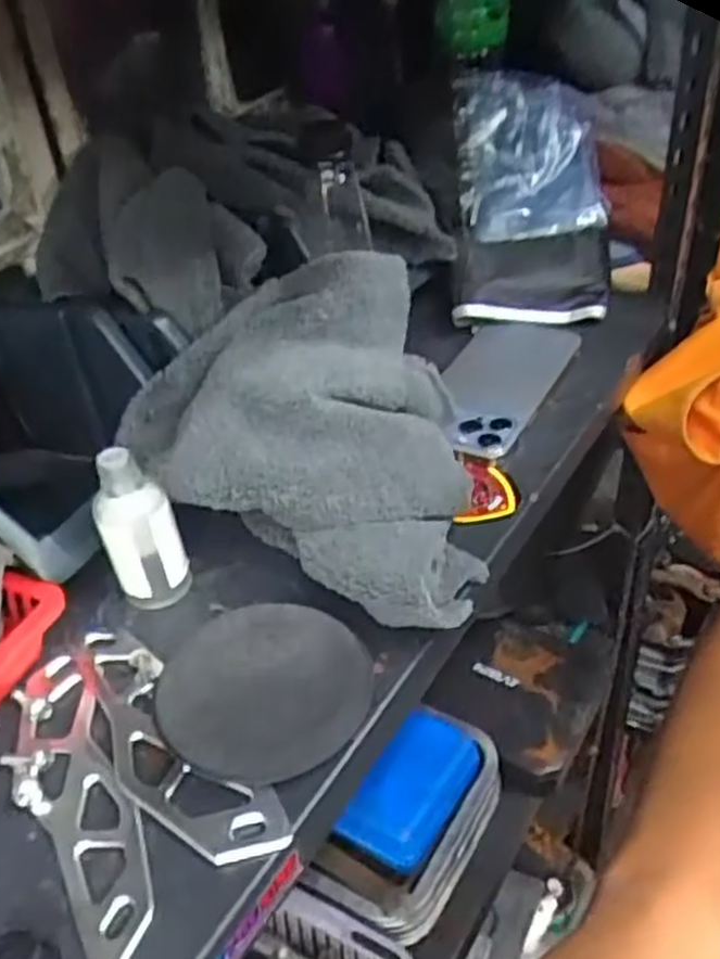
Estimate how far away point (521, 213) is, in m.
0.63
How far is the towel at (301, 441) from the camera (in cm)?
46.6
